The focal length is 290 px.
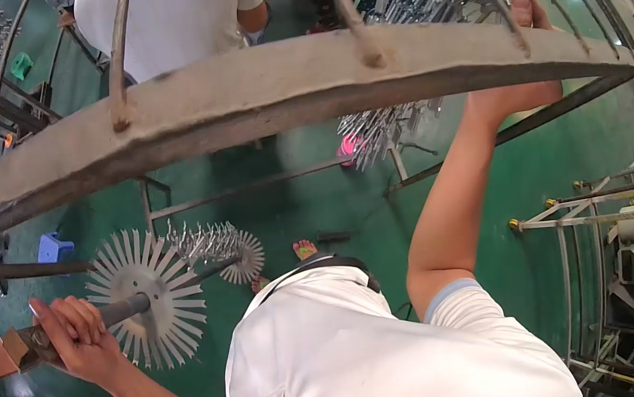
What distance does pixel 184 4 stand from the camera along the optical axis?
1.421ft

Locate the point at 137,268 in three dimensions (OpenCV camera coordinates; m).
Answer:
(-0.258, 0.104, 0.350)

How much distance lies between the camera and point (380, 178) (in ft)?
5.311

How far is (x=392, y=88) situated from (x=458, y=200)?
231mm

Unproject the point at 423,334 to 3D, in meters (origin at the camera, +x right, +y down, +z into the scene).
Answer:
(0.090, 0.117, 0.215)

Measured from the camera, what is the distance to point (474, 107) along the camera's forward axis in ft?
0.804

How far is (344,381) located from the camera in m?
0.195

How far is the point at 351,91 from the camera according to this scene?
4.16 inches

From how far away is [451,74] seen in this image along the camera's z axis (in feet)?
0.370

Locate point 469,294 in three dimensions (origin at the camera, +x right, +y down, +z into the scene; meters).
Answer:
(0.165, 0.106, 0.272)

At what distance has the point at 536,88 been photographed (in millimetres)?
188

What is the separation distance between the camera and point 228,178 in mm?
1541

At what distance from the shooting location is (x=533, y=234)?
163.4 cm
